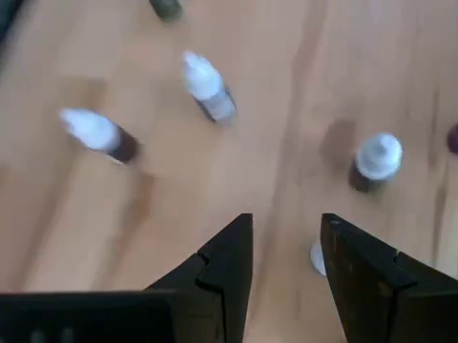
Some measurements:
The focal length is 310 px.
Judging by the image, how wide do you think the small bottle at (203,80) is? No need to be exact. 2 centimeters.
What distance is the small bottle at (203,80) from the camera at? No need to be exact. 15 centimeters.
